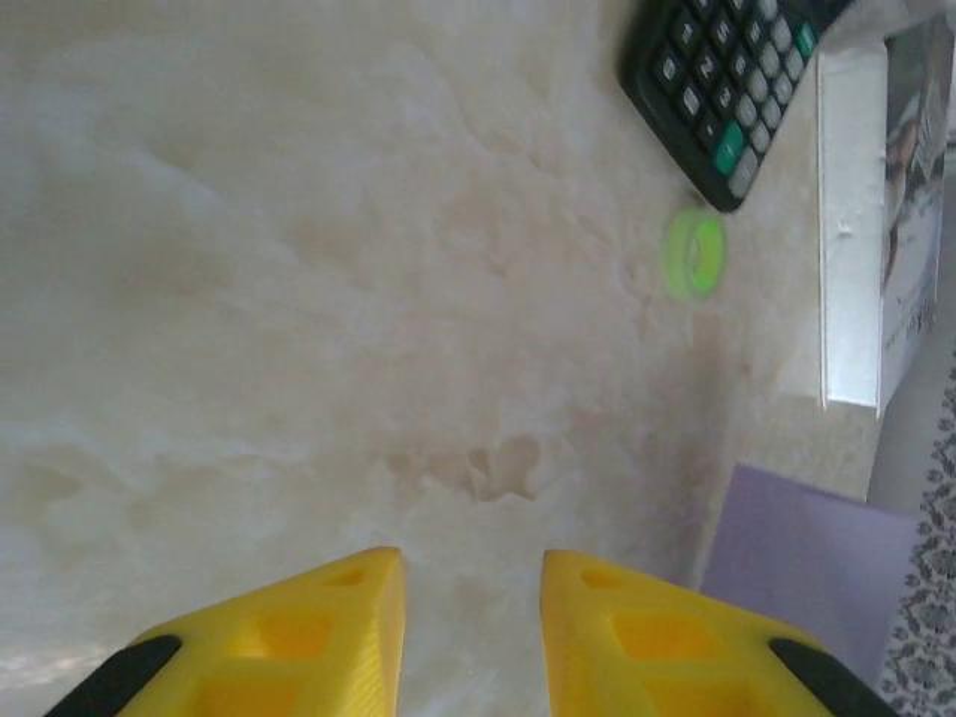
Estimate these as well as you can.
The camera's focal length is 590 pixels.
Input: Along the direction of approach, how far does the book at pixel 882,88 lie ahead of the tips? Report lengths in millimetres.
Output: 329
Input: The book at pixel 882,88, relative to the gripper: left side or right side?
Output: right
